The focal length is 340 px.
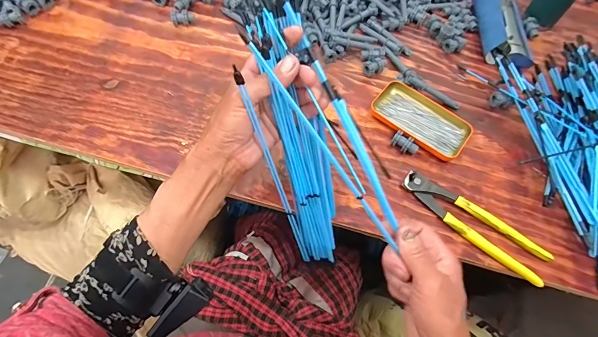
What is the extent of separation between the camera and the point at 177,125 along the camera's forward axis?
50.8 centimetres

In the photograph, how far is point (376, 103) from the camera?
53.5 cm

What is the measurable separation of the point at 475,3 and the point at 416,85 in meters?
0.266

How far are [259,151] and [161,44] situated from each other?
1.176 feet

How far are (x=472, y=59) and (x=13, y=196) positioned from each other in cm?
100.5

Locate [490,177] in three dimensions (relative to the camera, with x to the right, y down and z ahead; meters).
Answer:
(0.277, 0.013, 0.495)

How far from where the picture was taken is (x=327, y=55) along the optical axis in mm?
575

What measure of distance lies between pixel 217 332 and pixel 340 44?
0.515m

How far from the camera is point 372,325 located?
858 millimetres

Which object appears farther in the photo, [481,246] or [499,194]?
[499,194]

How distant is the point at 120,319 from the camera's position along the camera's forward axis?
32.1cm

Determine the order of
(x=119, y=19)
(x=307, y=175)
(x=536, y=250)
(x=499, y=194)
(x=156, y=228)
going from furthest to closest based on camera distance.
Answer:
(x=119, y=19) → (x=499, y=194) → (x=536, y=250) → (x=307, y=175) → (x=156, y=228)

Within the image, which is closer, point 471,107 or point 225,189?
point 225,189

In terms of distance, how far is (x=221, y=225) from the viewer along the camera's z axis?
40.57 inches

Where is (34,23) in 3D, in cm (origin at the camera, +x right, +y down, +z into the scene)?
(-45.3, -24.9, 58.6)

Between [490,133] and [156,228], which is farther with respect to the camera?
[490,133]

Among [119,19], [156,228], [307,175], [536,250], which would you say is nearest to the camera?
[156,228]

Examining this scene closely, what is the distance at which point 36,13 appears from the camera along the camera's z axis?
591 millimetres

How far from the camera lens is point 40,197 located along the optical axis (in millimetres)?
808

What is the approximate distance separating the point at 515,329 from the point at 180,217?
1.112m

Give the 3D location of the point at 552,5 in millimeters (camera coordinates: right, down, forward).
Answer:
(468, -300, 631)

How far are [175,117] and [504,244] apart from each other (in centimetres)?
49.7

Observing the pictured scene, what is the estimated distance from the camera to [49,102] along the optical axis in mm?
510
